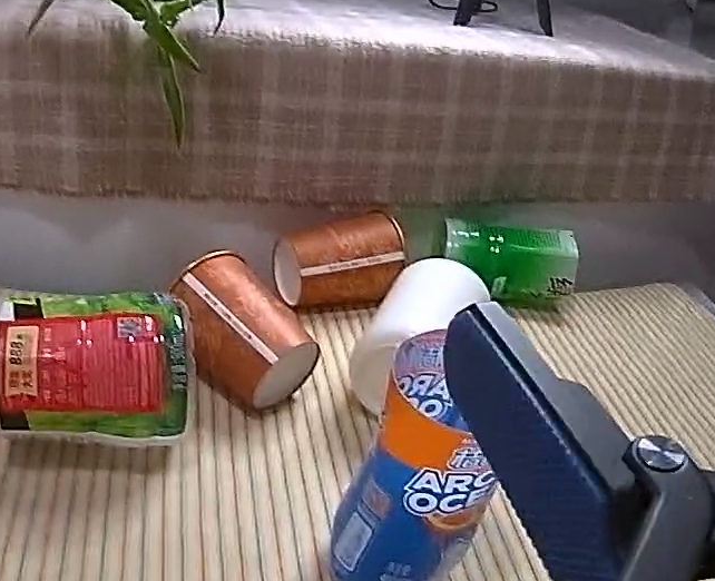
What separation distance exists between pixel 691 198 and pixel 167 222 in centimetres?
49.5

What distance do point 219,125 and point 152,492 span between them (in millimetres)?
259

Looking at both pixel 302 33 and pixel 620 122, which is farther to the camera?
pixel 620 122

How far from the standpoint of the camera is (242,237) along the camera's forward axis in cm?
51.5

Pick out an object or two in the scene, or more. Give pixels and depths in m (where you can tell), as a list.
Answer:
- green bottle [511, 258]: 0.525 m
- checked window ledge [266, 97]

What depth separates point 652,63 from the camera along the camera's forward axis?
0.553 meters

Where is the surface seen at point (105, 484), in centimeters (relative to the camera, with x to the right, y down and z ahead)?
(-11.9, 10.3, 32.4)

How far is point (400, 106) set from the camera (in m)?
0.490

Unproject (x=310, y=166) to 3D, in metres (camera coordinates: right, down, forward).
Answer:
(-0.034, -0.090, 0.495)

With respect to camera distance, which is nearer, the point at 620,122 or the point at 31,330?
the point at 31,330

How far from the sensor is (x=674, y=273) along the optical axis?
2.259ft

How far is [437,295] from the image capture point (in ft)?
1.362

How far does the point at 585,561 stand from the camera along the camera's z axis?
79 millimetres

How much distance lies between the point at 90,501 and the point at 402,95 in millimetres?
342

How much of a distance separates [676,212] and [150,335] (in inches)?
21.37

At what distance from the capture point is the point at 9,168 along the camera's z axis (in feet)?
1.428

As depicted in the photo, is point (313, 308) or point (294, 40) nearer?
point (294, 40)

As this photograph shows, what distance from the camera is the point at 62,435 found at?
1.022 ft
